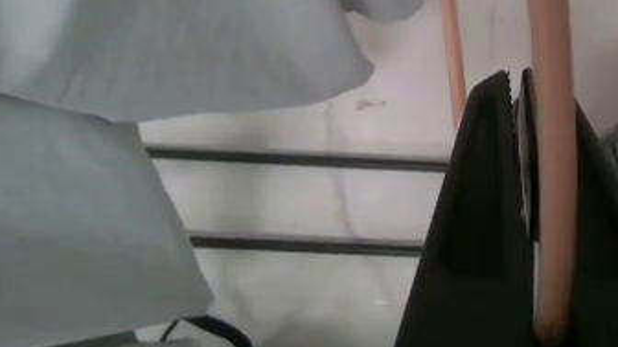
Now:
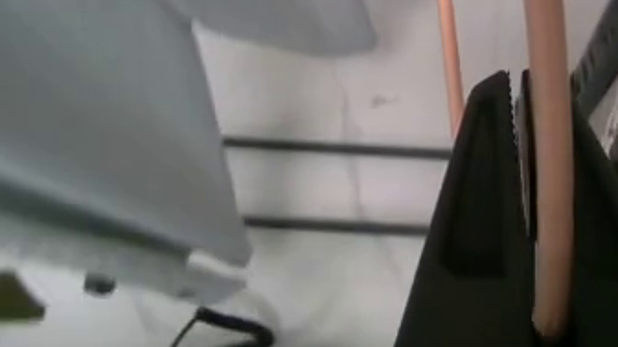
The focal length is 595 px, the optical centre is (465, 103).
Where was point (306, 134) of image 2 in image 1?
[281, 144]
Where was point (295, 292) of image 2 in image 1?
[280, 316]
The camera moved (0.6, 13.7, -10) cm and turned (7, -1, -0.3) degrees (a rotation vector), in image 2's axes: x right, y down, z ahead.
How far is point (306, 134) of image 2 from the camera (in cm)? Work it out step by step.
Same point in image 1: (281, 144)
Lens distortion: small
Corrected for the turn = (281, 144) rotated by (-7, 1, 0.3) degrees = (289, 217)
Parallax in y = 217 - 134 = 83 px
Pixels from centre = 217 - 103 = 114 px
Depth = (focal length * move down - pixels from centre * move ahead) / parallax = (595 * 13.7 - 114 * (-10)) / 83 = (8151.5 - (-1140)) / 83 = 9291.5 / 83 = 111.9 cm
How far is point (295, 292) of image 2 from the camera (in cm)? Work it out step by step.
Same point in image 1: (280, 316)
Lens distortion: small
Corrected for the turn = (280, 316) rotated by (-7, 1, 0.3) degrees = (280, 400)
Parallax in y = 400 - 292 = 108 px
Pixels from centre = 400 - 103 = 297 px
Depth = (focal length * move down - pixels from centre * move ahead) / parallax = (595 * 13.7 - 297 * (-10)) / 108 = (8151.5 - (-2970)) / 108 = 11121.5 / 108 = 103.0 cm
